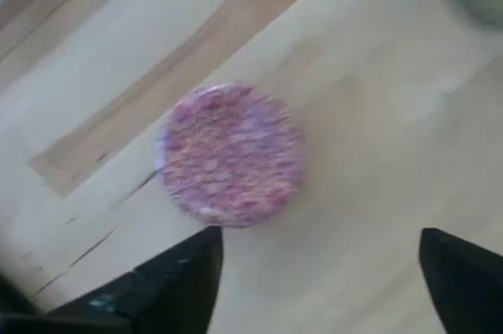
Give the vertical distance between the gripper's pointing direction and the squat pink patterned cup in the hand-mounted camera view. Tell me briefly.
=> Around 0.022 m up, I think.
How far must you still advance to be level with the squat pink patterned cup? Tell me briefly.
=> Approximately 0.060 m.
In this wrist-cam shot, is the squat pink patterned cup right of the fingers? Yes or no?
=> No.
